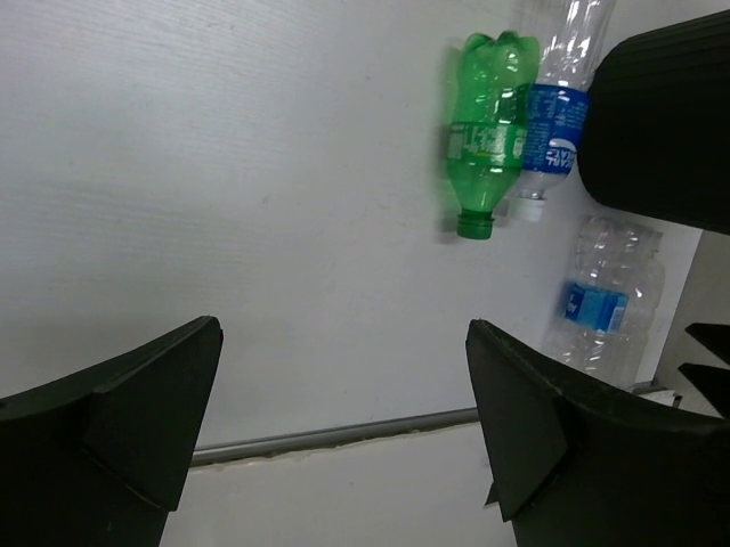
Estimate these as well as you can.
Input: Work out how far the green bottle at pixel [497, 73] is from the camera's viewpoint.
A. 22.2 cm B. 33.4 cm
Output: B. 33.4 cm
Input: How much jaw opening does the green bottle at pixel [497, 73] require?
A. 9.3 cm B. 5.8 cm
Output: B. 5.8 cm
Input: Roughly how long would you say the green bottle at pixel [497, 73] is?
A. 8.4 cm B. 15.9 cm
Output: B. 15.9 cm
